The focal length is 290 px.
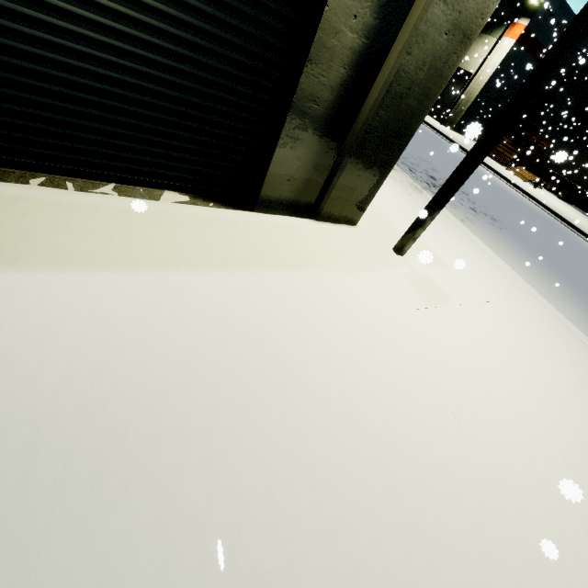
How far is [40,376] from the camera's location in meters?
1.94

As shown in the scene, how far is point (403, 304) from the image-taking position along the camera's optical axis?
14.0 ft

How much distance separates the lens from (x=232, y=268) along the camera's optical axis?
3363 millimetres

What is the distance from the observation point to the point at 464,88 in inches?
1059

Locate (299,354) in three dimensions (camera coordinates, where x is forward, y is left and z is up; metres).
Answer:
(2.90, -0.05, -0.59)

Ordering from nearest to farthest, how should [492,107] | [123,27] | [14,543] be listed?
[14,543] < [123,27] < [492,107]

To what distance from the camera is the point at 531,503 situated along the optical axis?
2.78 meters

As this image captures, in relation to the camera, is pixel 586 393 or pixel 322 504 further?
pixel 586 393

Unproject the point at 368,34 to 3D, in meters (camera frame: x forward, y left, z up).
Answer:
(3.30, -0.84, 2.92)

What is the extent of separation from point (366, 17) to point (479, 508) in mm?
4947

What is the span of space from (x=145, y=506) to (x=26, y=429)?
84 centimetres

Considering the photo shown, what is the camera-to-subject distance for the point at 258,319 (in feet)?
9.86

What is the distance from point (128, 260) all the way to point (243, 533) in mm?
2449

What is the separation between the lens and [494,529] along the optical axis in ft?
8.08

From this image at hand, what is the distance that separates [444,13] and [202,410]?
4717 mm

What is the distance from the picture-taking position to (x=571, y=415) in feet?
13.3

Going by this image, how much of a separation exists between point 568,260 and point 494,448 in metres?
12.7

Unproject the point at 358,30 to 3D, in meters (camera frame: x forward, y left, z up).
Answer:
(3.24, -0.71, 2.90)

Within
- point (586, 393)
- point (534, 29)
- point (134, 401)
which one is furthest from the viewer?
point (534, 29)

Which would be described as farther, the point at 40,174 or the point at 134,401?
the point at 40,174

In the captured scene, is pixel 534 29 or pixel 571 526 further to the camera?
pixel 534 29

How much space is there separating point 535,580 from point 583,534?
984 millimetres

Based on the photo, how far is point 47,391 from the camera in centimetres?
190
